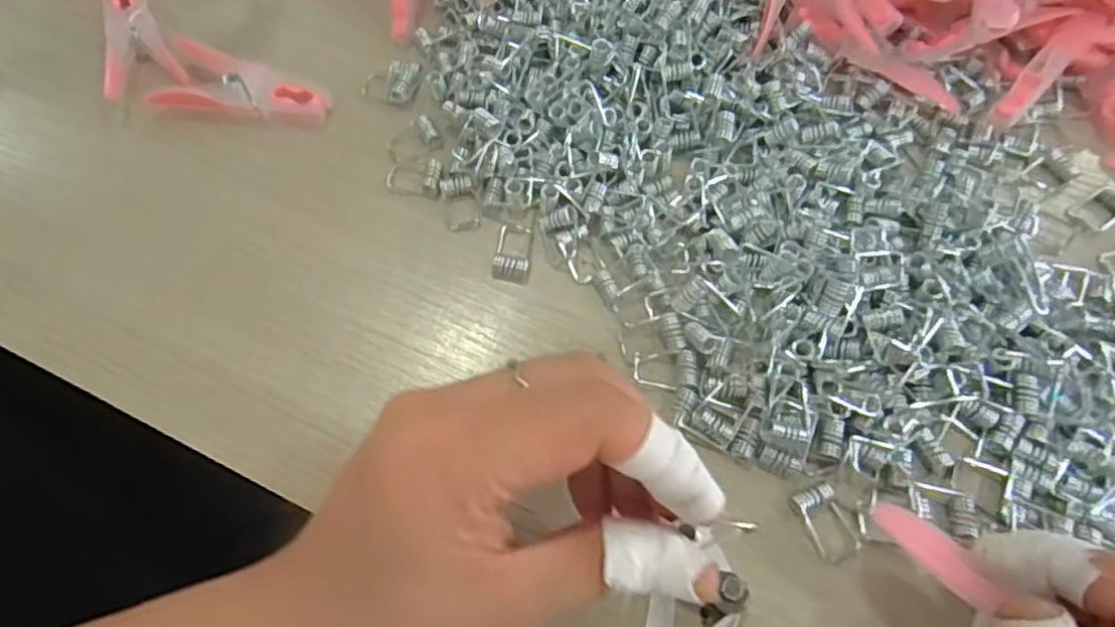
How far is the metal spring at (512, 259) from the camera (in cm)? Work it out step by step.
Endpoints: (513, 224), (513, 283)
Physical size ≈ 2.3 cm
Size in pixels = 283 - 224 = 59 px
Focal length ≈ 690 px
Depth = focal length * physical size / size in pixels = 690 * 2.3 / 59 = 26.9 cm
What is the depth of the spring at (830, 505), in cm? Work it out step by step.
Endpoints: (807, 486), (844, 560)
Physical size ≈ 2.7 cm
Size in pixels = sqrt((844 - 807)^2 + (560 - 486)^2) = 83 px
Depth = focal length * physical size / size in pixels = 690 * 2.7 / 83 = 22.4 cm
